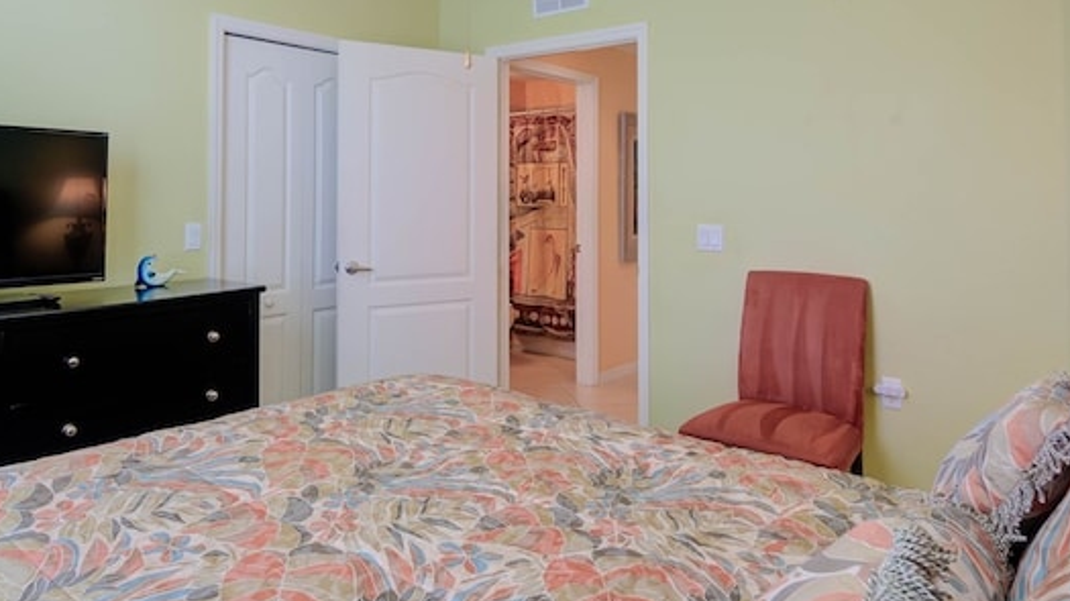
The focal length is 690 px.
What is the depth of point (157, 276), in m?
2.693
